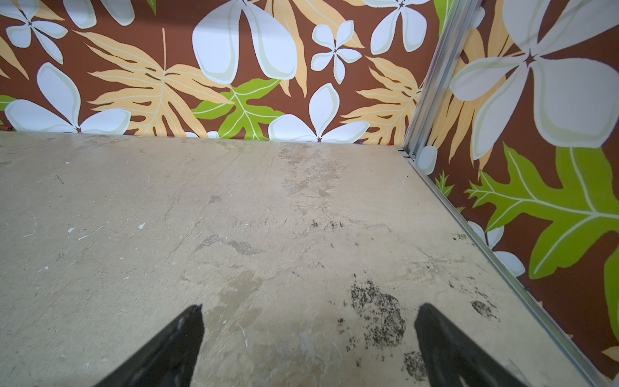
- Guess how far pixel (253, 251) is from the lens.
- 244 mm.
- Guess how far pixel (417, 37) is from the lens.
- 411 mm.
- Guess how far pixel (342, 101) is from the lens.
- 467 mm.
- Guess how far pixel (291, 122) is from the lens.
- 482 mm.
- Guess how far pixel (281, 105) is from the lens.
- 460 mm.
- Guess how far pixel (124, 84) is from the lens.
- 411 mm.
